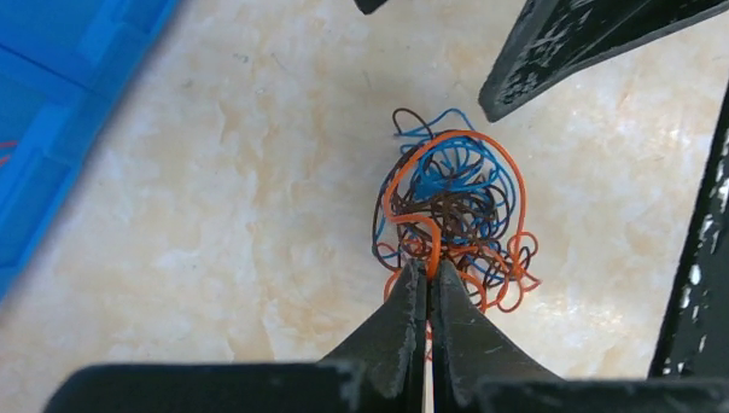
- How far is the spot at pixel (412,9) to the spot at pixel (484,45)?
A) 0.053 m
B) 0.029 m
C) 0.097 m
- A) 0.053 m
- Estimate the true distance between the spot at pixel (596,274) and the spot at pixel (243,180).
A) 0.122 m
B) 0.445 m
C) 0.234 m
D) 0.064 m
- C) 0.234 m
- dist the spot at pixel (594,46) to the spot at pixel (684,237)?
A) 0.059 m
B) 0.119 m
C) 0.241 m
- C) 0.241 m
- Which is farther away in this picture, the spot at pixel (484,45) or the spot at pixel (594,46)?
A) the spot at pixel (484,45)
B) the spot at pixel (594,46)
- A) the spot at pixel (484,45)
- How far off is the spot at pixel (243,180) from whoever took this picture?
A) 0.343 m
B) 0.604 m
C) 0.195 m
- A) 0.343 m
